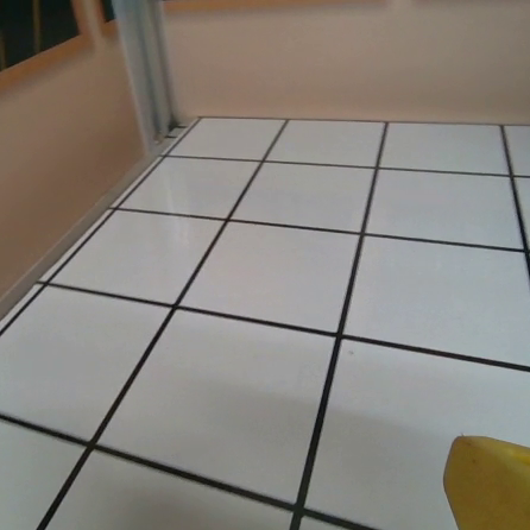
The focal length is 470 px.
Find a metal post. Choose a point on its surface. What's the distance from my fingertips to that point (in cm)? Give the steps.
Where the fingertips would meet: pixel (213, 459), depth ≈ 9.4 cm
Metal post: pixel (139, 65), depth ≈ 52.7 cm
Forward = object depth - fingertip depth = 52.7 - 9.4 = 43.3 cm
Right of the fingertips ≈ -7.7 cm
Down from the fingertips ≈ -28.4 cm
Straight-line distance = sqrt(forward^2 + right^2 + down^2) = sqrt(43.3^2 + (-7.7)^2 + (-28.4)^2) = 52.4 cm
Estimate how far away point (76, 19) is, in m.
0.44
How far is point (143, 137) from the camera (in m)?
0.56
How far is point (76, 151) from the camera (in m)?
0.46
